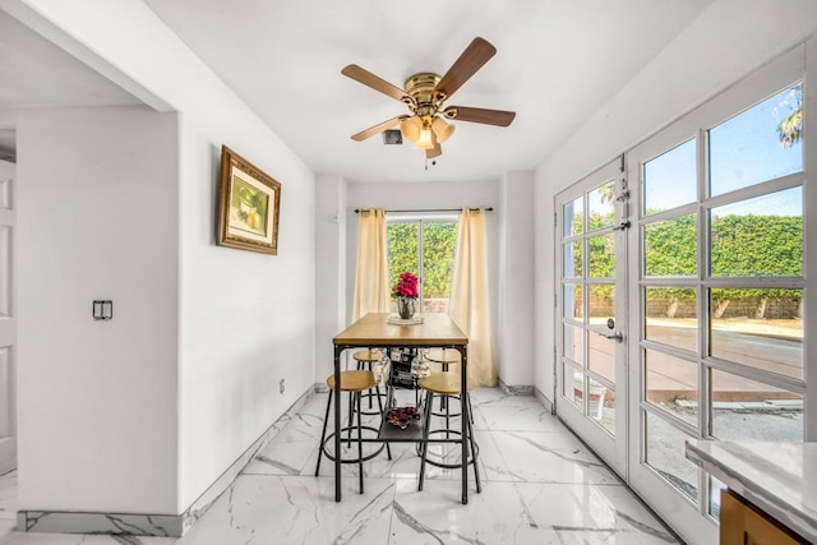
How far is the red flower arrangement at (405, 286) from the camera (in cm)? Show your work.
Edge pixels: (406, 271), (406, 298)
Real size ≈ 20.2 cm
Size in pixels = 298 - 271 = 27 px
Focal length ≈ 350 px
Depth = focal length × real size / size in pixels = 350 × 20.2 / 27 = 261.9 cm
